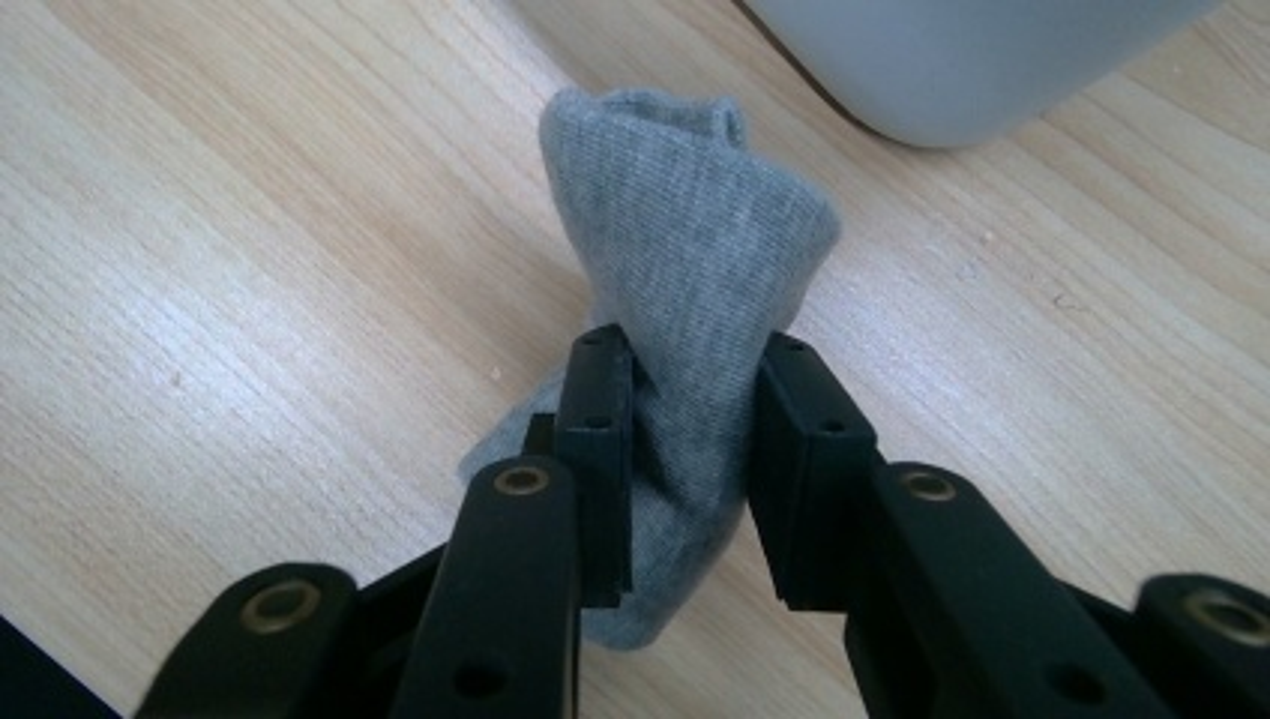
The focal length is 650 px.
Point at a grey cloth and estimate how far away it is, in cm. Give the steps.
Location: (702, 232)
Opposite edges: (681, 101), (722, 546)
Apparent size = √((722 - 681)² + (546 - 101)²) = 447 px
Physical size ≈ 6.1 cm
Depth = focal length · physical size / apparent size = 650 · 6.1 / 447 = 8.9 cm
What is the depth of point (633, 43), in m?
0.146
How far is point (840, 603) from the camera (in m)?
0.077
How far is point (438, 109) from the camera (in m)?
0.141
